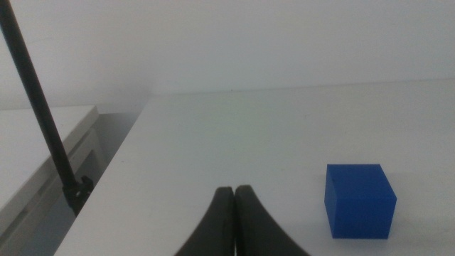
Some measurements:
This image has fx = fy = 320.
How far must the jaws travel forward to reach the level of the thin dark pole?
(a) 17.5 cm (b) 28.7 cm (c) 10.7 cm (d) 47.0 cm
b
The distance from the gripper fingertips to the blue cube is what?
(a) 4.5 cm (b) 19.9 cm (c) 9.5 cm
b
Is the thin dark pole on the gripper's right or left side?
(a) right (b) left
b
